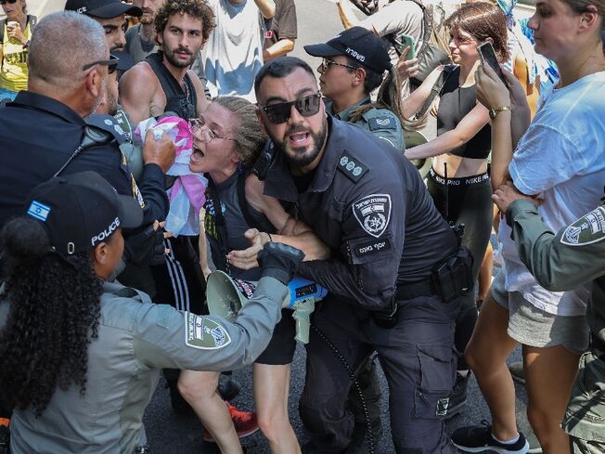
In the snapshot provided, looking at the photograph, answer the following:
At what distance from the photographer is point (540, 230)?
2.68m

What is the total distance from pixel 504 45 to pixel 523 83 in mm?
622

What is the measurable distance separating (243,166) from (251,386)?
158cm

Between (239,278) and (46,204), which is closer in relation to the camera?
(46,204)

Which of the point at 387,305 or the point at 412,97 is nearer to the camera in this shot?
the point at 387,305

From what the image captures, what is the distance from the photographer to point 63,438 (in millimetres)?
2419

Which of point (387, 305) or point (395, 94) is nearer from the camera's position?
point (387, 305)

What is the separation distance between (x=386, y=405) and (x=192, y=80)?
2292 millimetres

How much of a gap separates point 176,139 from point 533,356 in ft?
5.98

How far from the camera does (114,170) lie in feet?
9.15

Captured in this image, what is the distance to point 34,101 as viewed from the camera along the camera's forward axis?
2819 mm

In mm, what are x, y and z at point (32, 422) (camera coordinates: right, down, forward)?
(-810, 586, 2446)

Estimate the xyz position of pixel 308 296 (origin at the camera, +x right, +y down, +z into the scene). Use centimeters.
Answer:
(3, 29, 341)

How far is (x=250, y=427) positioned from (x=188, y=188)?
1248 mm

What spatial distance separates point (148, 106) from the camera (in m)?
4.63

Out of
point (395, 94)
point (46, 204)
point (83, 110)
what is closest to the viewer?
point (46, 204)

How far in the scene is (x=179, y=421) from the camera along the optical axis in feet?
14.2

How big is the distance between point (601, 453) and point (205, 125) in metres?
2.03

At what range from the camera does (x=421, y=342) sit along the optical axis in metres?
3.38

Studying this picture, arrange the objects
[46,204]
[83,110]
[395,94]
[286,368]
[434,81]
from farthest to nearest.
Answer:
[434,81], [395,94], [286,368], [83,110], [46,204]

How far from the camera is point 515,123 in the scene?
3575 millimetres

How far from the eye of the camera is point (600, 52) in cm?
317

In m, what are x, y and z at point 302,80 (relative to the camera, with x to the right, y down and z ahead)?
(0.00, -0.56, 3.14)
